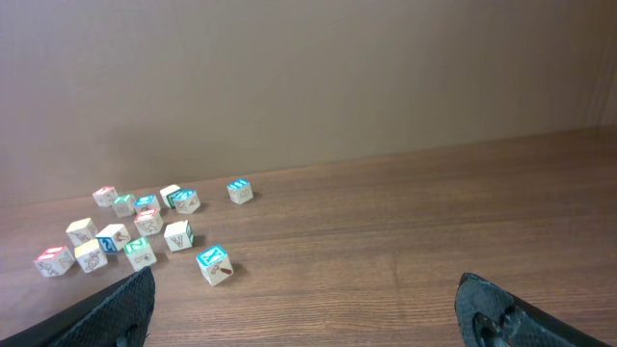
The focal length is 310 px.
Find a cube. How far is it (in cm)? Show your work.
Position in the image: (213, 259)
Opposite edges: (207, 249), (223, 279)
Apparent size = sqrt((223 - 207)^2 + (279 - 249)^2) = 34 px
Actual size ≈ 4.0 cm
Depth = focal length * actual size / apparent size = 310 * 4.0 / 34 = 36.5 cm
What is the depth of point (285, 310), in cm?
31.7
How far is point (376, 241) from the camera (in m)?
0.39
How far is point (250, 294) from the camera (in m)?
0.34
